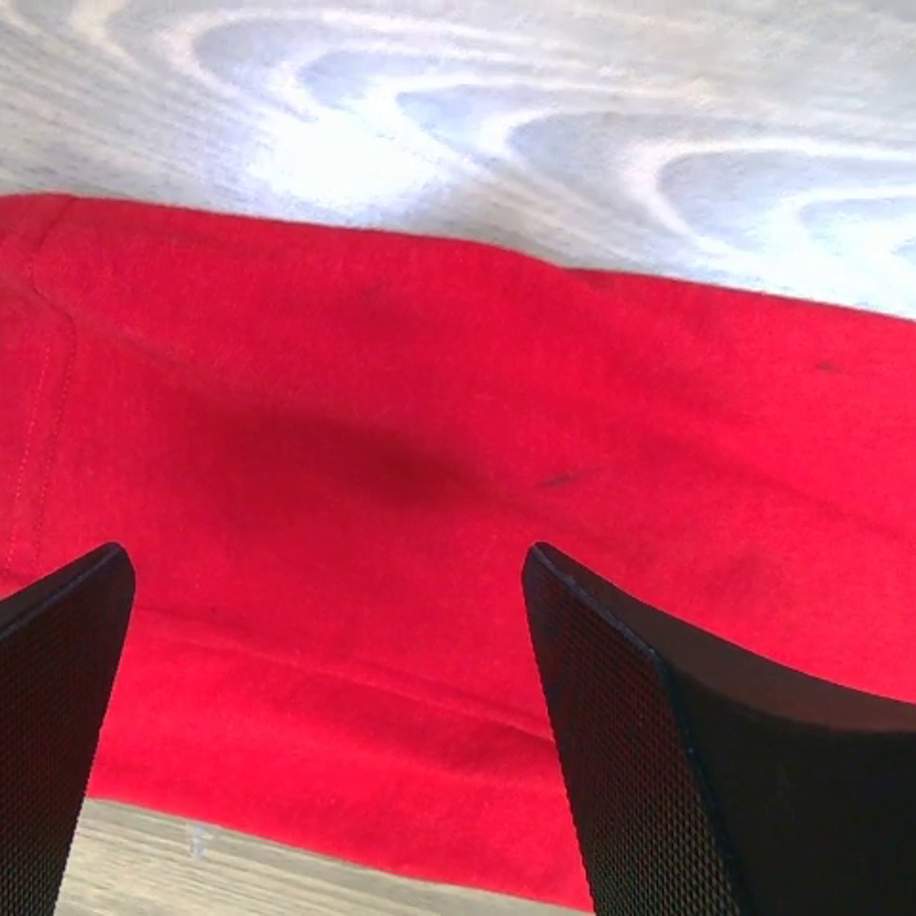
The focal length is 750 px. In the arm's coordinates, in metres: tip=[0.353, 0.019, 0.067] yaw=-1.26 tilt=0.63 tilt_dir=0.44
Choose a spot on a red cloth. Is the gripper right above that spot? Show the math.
Red cloth: pixel (325, 428)
Where the gripper would land: (349, 490)
Error right in the picture ≈ -0.006 m
Error up in the picture ≈ 0.017 m
Picture right, in the arm's axes = (cos(yaw), sin(yaw)) = (cos(-1.26), sin(-1.26)) = (0.306, -0.952)
Picture up, in the arm's axes = (-sin(yaw), cos(yaw)) = (0.952, 0.306)
Move = error right × picture right + error up × picture up = -0.006 × (0.306, -0.952) + 0.017 × (0.952, 0.306) = (0.014, 0.011) m
Target = tip + move = (0.353, 0.019) + (0.014, 0.011) = (0.367, 0.030) m
Length of the move = √(0.014² + 0.011²) = 0.018 m
Lined up (within 0.02 m)? 0.018 < 0.02, so yes
